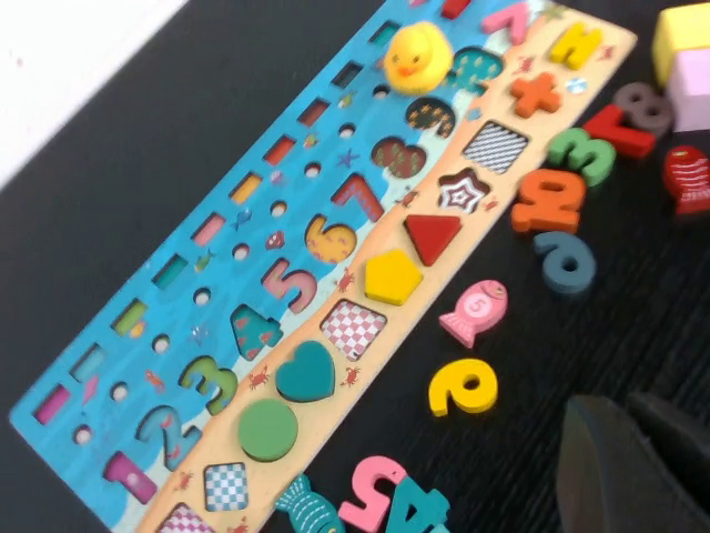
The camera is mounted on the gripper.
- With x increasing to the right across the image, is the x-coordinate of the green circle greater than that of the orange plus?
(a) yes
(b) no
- (b)
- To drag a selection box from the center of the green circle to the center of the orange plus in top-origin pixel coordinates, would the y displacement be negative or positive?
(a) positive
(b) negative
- (b)
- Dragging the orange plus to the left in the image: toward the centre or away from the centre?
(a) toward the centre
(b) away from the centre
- (a)
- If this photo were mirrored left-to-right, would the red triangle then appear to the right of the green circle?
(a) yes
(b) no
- (b)
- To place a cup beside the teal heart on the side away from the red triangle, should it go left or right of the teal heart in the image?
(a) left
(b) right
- (a)
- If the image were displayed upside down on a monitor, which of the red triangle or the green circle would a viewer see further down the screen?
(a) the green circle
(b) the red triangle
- (b)
